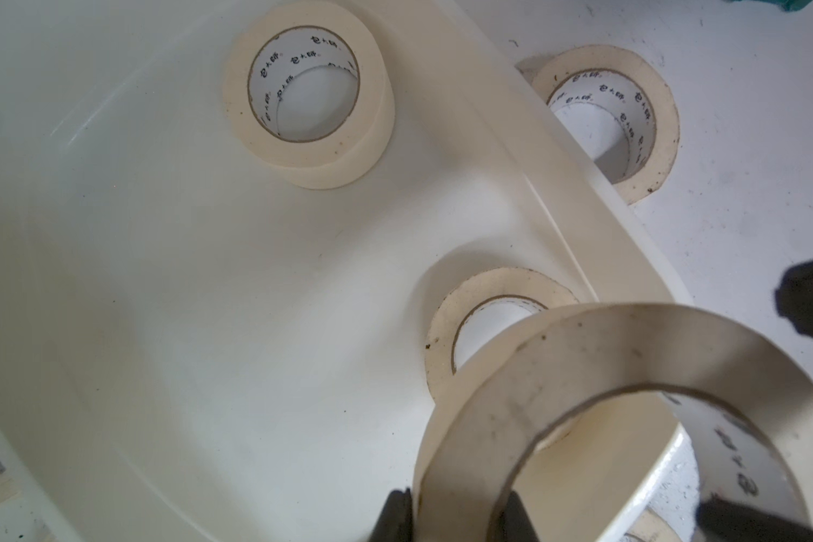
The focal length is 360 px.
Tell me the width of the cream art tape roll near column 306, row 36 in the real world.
Looks like 11.3 centimeters.
